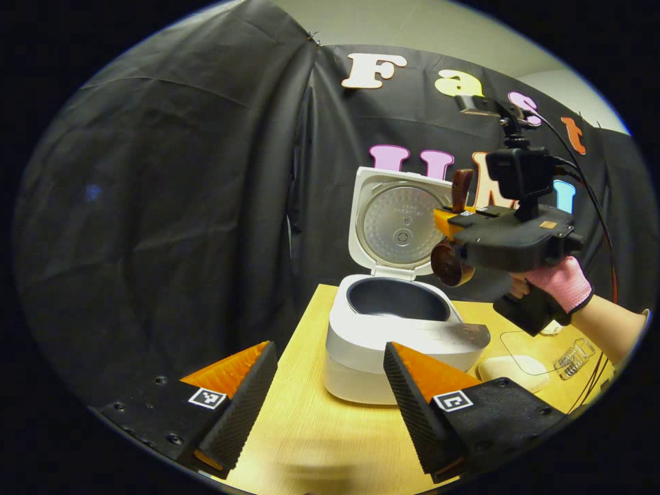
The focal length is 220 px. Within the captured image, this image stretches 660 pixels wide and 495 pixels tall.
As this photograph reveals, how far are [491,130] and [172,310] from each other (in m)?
1.19

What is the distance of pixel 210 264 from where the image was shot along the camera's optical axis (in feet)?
1.54

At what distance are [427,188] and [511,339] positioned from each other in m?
0.55

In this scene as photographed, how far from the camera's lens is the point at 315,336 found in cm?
47.1

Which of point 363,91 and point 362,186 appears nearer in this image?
point 362,186

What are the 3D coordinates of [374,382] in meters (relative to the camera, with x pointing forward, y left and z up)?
(0.230, -0.056, -0.198)

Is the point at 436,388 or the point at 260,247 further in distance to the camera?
the point at 260,247

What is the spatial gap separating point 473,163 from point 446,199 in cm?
45.0

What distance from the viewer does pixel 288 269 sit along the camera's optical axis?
835 millimetres

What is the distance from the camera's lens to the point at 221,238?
1.616ft

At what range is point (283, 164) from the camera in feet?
2.24

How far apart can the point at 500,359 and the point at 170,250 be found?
0.78 m

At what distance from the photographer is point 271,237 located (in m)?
0.71

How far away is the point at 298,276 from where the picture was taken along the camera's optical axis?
84.5 centimetres

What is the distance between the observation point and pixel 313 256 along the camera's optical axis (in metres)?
0.81

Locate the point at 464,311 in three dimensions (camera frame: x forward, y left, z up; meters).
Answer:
(0.608, -0.449, -0.240)

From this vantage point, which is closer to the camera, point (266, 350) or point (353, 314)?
point (266, 350)

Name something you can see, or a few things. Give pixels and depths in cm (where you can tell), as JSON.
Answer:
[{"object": "light wooden tabletop", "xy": [306, 426]}, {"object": "open white rice cooker", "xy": [399, 323], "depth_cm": 24.3}]
